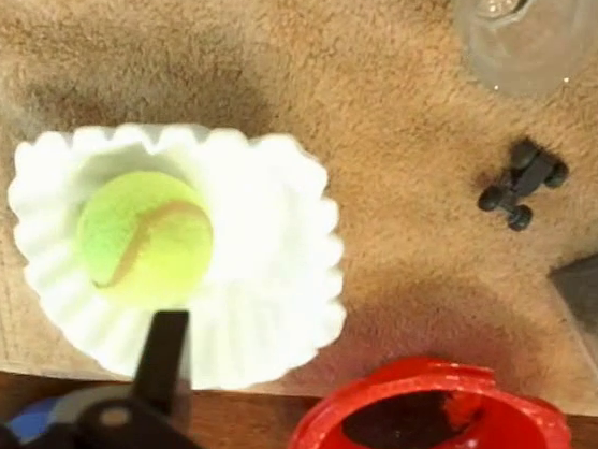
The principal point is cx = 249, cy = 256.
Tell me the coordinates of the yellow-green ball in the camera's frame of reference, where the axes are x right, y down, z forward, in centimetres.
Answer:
(-4.6, -0.7, 34.0)
